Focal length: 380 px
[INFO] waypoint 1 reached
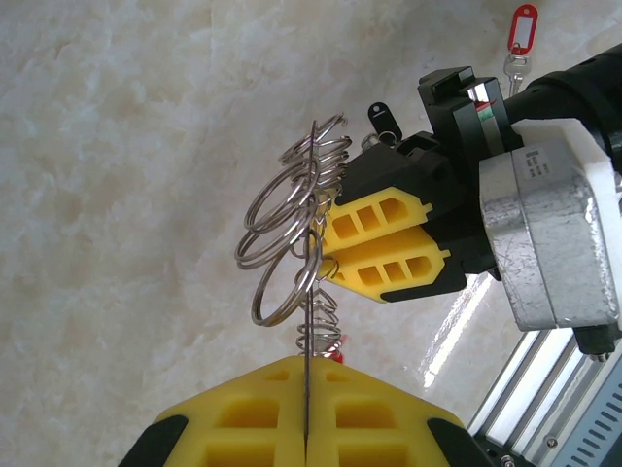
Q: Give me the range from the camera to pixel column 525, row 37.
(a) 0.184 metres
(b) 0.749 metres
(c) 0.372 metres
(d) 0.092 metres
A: c
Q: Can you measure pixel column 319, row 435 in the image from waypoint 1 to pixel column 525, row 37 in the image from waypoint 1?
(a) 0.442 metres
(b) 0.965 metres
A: a
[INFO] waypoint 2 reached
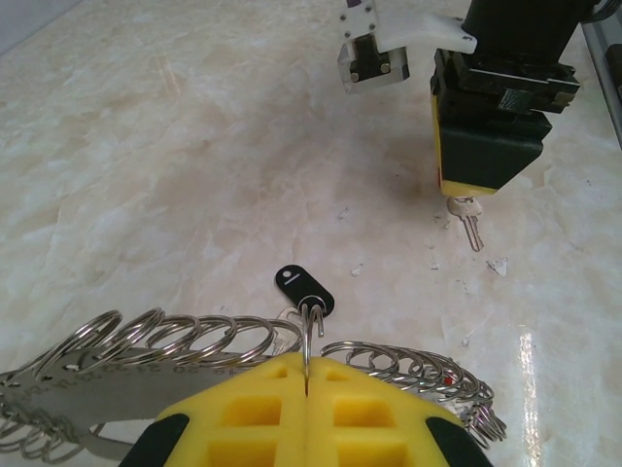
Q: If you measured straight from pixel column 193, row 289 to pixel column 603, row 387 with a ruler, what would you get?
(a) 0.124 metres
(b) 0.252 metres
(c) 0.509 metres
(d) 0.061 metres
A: b
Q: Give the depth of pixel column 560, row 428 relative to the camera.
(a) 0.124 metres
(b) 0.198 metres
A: b
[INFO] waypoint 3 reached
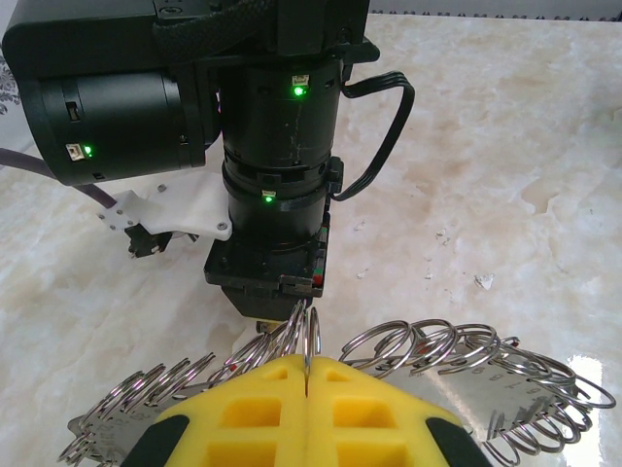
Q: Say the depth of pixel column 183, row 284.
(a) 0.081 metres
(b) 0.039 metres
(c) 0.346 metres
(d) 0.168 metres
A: c
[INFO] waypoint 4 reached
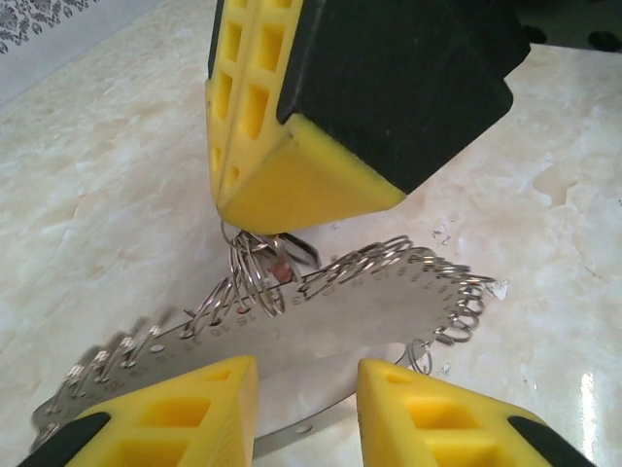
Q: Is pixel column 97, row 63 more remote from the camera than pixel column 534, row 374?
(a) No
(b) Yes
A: b
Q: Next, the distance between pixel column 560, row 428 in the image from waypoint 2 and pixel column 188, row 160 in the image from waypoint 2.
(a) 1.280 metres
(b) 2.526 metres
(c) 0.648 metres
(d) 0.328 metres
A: d
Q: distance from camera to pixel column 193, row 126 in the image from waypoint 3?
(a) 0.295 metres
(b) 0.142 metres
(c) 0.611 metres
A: b
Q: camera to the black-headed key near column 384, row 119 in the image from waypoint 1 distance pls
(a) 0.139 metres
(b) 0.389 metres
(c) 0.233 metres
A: b
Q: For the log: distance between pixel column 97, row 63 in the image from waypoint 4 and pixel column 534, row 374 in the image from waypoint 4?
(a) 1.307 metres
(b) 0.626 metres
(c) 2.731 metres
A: b
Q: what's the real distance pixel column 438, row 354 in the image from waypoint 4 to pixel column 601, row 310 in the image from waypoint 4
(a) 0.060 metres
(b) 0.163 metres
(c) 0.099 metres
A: c
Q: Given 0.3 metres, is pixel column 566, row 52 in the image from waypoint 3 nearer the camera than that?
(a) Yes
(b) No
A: b
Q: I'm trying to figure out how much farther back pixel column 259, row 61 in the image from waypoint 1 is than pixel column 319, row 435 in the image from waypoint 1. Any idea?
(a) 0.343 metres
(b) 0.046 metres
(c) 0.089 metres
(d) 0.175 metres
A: a
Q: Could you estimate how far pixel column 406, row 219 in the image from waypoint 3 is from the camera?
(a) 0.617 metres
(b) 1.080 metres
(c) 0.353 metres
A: c
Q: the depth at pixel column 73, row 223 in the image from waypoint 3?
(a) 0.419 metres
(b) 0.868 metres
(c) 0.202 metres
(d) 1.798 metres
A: a
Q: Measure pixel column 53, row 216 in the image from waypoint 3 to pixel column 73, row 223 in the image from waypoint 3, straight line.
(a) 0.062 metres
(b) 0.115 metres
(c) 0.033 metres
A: c
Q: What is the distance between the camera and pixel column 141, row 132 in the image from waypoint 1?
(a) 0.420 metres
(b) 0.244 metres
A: a
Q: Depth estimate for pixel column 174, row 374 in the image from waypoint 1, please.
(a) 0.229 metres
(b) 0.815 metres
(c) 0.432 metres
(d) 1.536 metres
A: c
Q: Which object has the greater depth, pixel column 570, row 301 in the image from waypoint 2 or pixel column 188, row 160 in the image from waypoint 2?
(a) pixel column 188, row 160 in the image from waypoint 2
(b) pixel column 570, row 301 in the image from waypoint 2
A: a
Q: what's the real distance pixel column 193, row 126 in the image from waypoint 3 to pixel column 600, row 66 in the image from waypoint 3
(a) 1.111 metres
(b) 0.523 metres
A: b
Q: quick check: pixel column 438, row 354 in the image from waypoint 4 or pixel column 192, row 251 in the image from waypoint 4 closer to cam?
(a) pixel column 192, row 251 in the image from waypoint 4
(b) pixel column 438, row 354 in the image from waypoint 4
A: b
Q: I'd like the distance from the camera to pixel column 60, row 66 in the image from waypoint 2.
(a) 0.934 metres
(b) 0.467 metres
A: b
